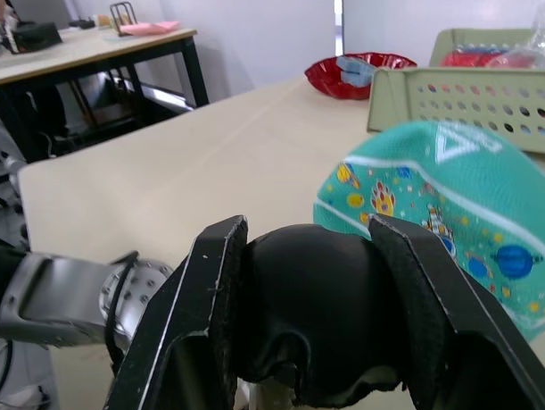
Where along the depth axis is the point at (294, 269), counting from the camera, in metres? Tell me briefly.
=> 0.074 meters or so.
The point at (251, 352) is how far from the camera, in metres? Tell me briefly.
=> About 0.068 meters.
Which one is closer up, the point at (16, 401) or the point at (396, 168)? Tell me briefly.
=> Closer: the point at (396, 168)
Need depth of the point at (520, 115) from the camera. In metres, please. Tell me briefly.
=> Approximately 0.395 meters.
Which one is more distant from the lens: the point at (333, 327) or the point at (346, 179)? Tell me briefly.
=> The point at (346, 179).
